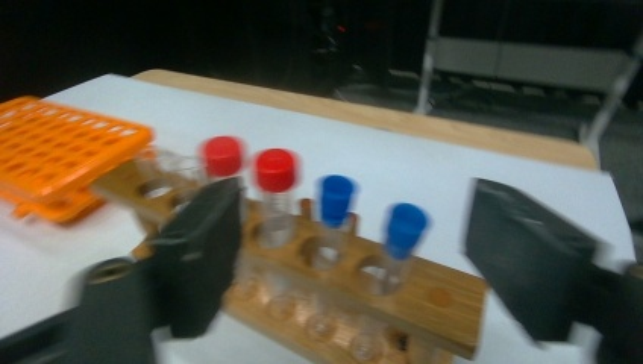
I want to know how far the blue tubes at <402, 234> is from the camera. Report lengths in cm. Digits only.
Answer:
12.5
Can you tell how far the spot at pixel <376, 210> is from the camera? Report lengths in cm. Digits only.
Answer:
30.7
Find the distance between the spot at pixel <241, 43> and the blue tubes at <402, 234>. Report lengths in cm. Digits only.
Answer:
169.0
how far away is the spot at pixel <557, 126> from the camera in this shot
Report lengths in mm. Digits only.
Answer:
1604
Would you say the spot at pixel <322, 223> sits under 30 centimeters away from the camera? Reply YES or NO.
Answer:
YES.
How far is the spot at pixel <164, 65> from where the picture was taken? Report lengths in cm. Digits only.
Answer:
157.6
